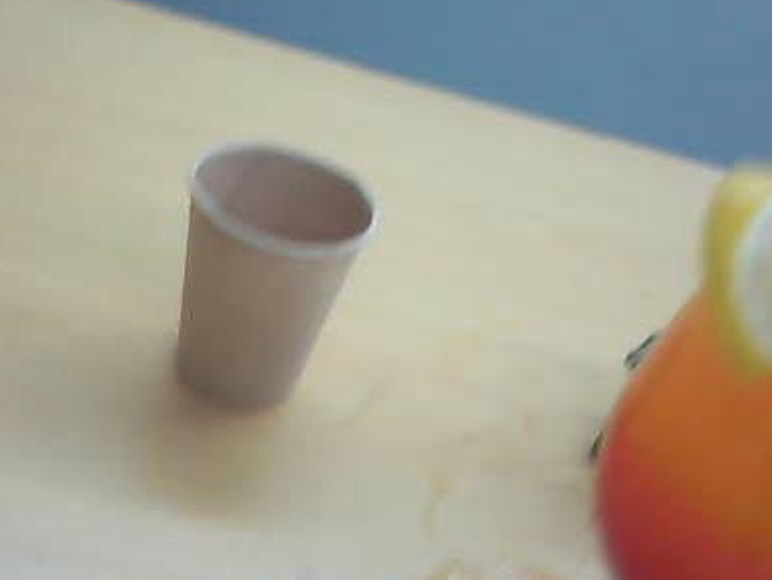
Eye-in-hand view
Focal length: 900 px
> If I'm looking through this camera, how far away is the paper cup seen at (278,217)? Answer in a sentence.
Relative to the camera, the paper cup seen at (278,217) sits at a depth of 38 centimetres.
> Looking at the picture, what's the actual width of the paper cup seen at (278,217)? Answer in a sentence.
The span of the paper cup seen at (278,217) from edge to edge is 6 centimetres.
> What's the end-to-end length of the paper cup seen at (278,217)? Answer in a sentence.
At full length, the paper cup seen at (278,217) measures close to 11 centimetres.
